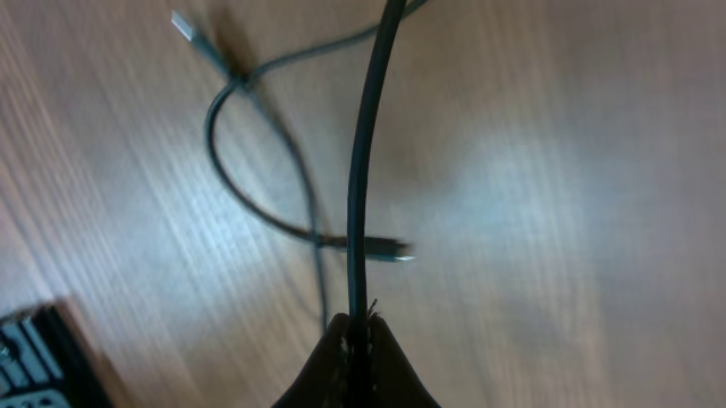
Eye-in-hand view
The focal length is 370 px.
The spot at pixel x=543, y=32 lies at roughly 18.3 cm from the camera.
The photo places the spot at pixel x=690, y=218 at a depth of 19.6 cm.
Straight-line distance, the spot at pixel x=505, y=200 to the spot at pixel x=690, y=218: 9.7 cm.
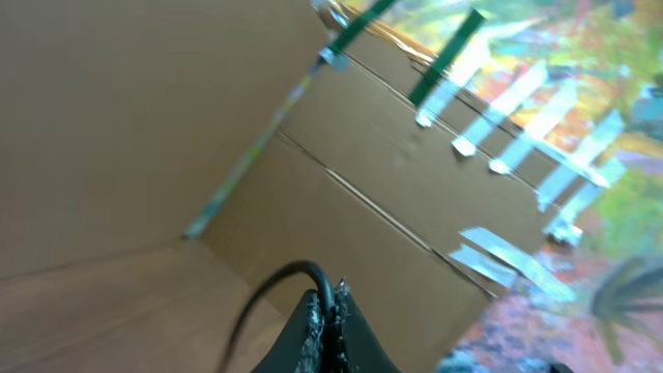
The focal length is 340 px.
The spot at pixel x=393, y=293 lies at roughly 97.7 cm from the camera.
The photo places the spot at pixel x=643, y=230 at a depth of 86.7 cm.
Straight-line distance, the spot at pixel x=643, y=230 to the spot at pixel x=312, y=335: 114.4 cm.
